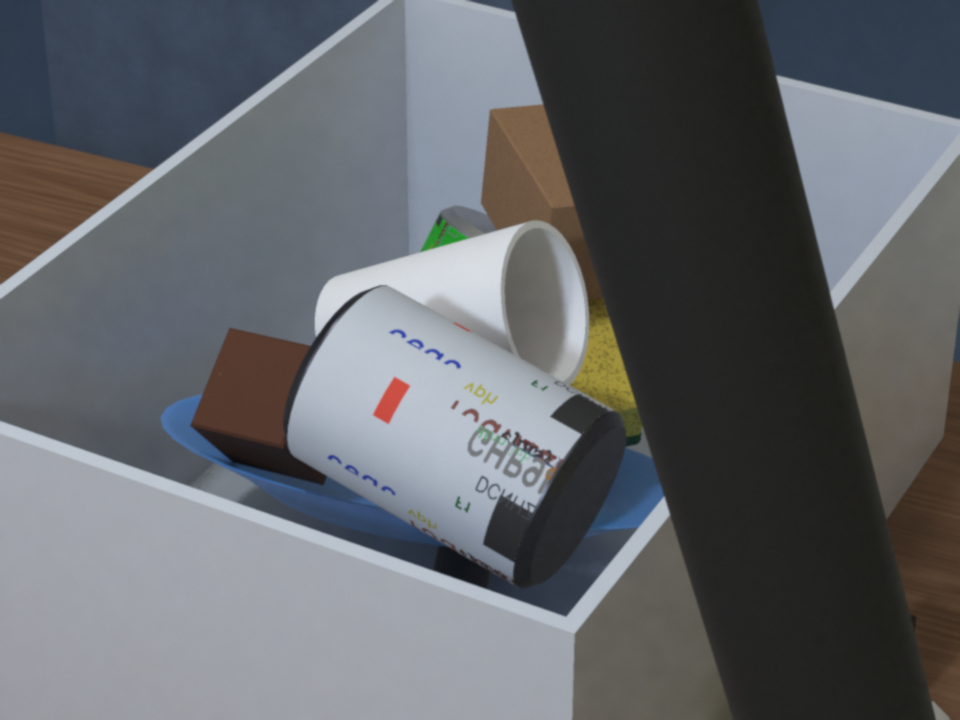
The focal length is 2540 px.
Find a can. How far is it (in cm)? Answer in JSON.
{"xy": [453, 434], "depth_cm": 90.9}
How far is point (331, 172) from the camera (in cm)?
122.5
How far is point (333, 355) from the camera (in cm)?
92.6
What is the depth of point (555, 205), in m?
1.068
